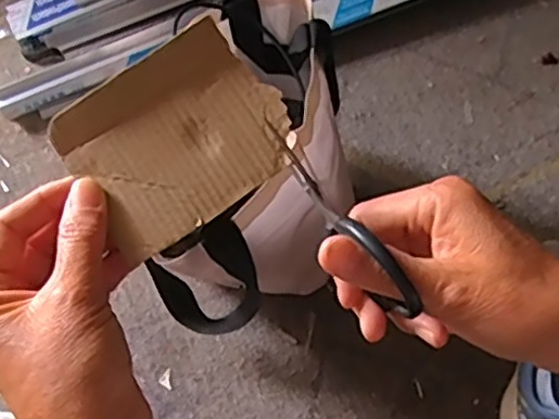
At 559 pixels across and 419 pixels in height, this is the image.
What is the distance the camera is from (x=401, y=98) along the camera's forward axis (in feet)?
3.49

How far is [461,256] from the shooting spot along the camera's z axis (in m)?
0.32

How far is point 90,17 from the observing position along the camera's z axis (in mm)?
1103

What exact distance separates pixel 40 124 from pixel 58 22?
17.8 centimetres

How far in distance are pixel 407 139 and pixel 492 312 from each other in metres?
0.74

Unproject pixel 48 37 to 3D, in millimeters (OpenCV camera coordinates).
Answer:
(-365, -272, 1085)

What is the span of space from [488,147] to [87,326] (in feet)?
2.77

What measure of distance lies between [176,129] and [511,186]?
2.464 ft

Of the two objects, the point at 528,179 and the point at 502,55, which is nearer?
the point at 528,179

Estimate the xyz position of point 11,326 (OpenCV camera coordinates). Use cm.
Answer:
(-11.4, 4.9, 28.6)

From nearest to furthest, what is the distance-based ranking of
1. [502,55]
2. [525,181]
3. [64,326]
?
[64,326], [525,181], [502,55]

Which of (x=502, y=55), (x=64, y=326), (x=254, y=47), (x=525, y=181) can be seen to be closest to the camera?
(x=64, y=326)

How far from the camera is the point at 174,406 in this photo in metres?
0.84

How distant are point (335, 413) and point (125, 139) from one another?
1.955 ft

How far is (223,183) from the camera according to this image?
332mm

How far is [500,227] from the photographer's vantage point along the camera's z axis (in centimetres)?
31.6

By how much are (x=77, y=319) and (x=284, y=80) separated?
2.018 ft

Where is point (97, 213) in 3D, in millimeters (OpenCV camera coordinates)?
(-84, 2, 316)

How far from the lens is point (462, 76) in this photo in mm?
1078

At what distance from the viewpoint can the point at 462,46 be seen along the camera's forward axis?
3.640ft

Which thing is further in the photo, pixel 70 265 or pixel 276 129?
pixel 276 129

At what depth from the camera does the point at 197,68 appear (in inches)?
13.26

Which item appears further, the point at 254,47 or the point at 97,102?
the point at 254,47
